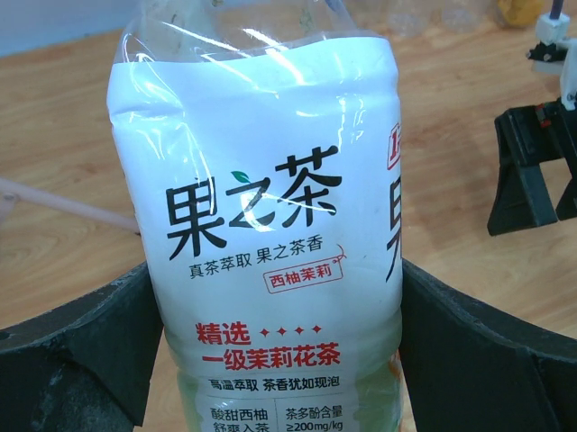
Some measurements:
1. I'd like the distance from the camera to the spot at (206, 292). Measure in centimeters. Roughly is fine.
11 centimeters
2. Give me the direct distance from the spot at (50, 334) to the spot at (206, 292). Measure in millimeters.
40 millimeters
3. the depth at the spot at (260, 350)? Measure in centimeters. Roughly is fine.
11 centimeters
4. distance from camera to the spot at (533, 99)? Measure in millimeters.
529 millimeters
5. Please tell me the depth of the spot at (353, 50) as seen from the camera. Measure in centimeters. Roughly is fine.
9 centimeters
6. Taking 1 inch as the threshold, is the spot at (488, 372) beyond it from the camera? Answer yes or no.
yes
